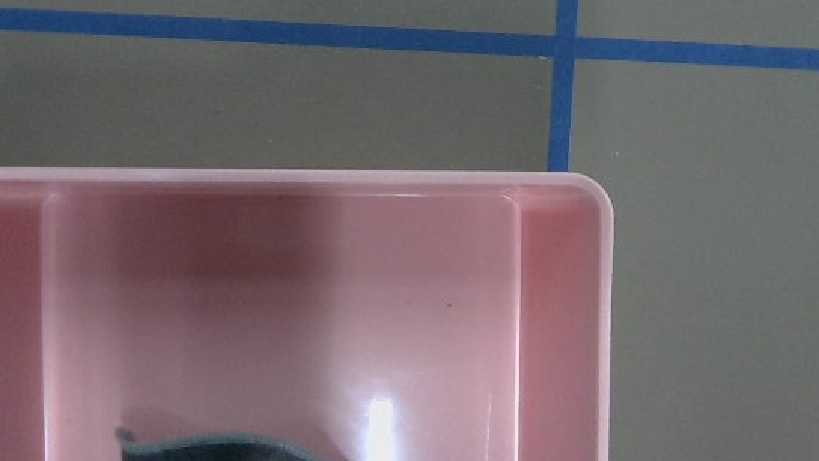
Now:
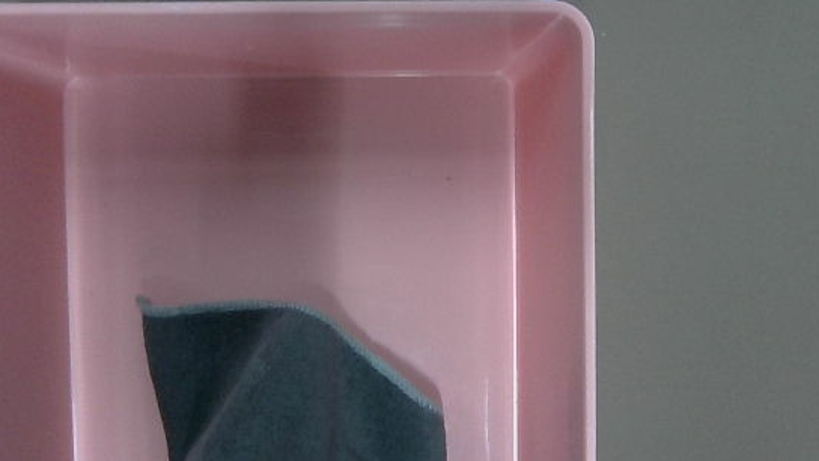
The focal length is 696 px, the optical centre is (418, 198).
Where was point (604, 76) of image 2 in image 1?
[617, 197]
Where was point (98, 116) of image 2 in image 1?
[77, 235]
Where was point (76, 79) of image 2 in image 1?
[53, 195]
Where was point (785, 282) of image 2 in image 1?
[803, 416]
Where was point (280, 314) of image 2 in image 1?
[268, 454]
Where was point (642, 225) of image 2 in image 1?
[654, 355]
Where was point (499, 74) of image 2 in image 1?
[506, 197]
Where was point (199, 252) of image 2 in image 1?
[182, 380]
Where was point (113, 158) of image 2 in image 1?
[92, 280]
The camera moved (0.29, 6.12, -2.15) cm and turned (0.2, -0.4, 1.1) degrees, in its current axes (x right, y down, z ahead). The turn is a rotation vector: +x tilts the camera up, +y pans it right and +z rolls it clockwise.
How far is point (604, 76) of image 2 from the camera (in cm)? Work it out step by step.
In image 1: (617, 197)
Lens distortion: small
With the camera's turn undone = (617, 197) rotated by (-0.2, 0.4, -1.1) degrees = (622, 196)
Shift in y = 196 - 76 = 120 px
Pixels from centre = 196 - 198 = -2 px
Depth = (focal length · move down - pixels from centre · move ahead) / shift = (696 · 6.12 - (-2) · (-2.15)) / 120 = (4259.52 - 4.3) / 120 = 4255.22 / 120 = 35.5 cm
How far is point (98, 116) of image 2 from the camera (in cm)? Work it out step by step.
In image 1: (77, 235)
Lens distortion: small
With the camera's turn undone = (77, 235) rotated by (-0.2, 0.4, -1.1) degrees = (84, 244)
Shift in y = 244 - 116 = 128 px
Pixels from centre = 244 - 198 = 46 px
Depth = (focal length · move down - pixels from centre · move ahead) / shift = (696 · 6.12 - 46 · (-2.15)) / 128 = (4259.52 - (-98.9)) / 128 = 4358.42 / 128 = 34.1 cm
